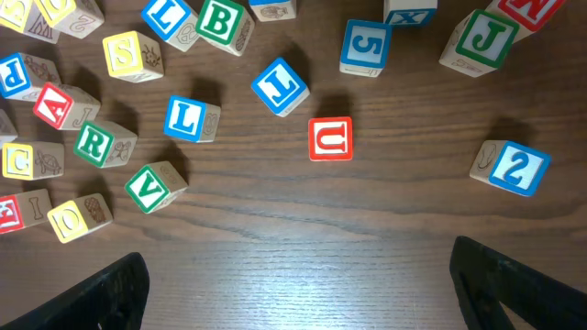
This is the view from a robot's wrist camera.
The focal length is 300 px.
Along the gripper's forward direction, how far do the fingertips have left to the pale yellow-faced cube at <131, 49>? 16.8 centimeters
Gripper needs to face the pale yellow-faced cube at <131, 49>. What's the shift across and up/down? Left by 12.2 centimeters, then up by 5.7 centimeters
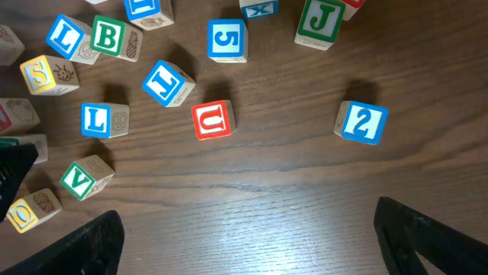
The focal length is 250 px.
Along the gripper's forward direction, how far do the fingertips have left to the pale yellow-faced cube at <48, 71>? 15.8 centimeters
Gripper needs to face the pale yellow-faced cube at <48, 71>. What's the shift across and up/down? Left by 18.0 centimeters, then up by 3.2 centimeters
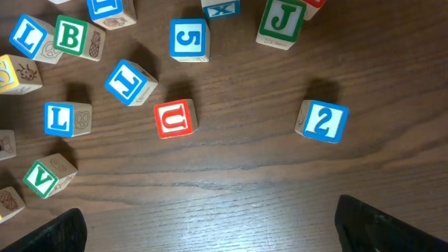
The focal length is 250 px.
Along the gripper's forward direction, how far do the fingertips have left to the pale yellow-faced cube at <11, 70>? 15.9 centimeters
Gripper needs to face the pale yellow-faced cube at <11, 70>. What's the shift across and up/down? Left by 18.0 centimeters, then up by 3.2 centimeters
